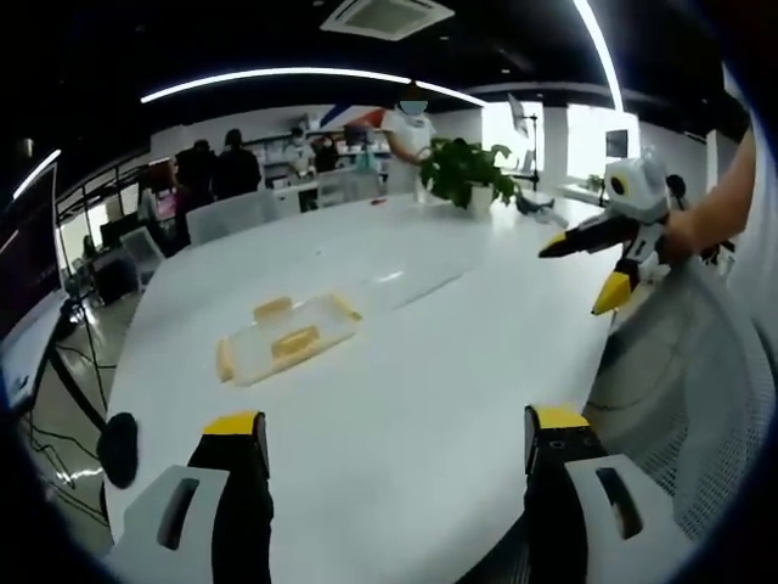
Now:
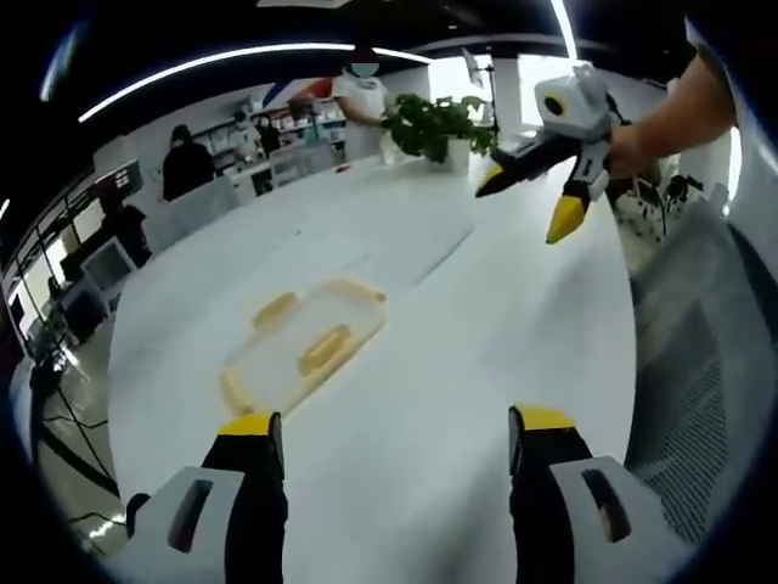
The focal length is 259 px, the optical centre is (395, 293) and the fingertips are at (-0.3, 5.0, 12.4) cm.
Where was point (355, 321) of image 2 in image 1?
[327, 328]
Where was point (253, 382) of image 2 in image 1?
[236, 355]
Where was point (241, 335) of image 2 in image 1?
[244, 323]
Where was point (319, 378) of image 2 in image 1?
[285, 362]
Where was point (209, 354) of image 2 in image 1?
[214, 332]
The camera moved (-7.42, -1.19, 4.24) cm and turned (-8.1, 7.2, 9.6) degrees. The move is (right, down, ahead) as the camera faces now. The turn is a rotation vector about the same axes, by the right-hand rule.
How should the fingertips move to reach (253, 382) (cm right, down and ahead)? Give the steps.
Match in image 1: (236, 355)
Lens distortion: too large to triangulate
Depth ≈ 21.6 cm
Right of the camera ≈ -14.0 cm
Down from the camera ≈ 8.8 cm
From the fingertips = (right, down, depth) − fingertips = (-14.0, 8.8, 21.6) − (-0.3, 5.0, 12.4) = (-13.7, 3.8, 9.2) cm
If I closed now, would that point be between the fingertips? no
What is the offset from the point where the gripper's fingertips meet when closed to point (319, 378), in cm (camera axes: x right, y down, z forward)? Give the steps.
Match in image 1: (285, 362)
Lens distortion: too large to triangulate
Depth ≈ 21.1 cm
Right of the camera ≈ -6.7 cm
Down from the camera ≈ 7.5 cm
From the fingertips = (right, down, depth) − fingertips = (-6.7, 7.5, 21.1) − (-0.3, 5.0, 12.4) = (-6.4, 2.5, 8.7) cm
If I closed now, would that point be between the fingertips? no
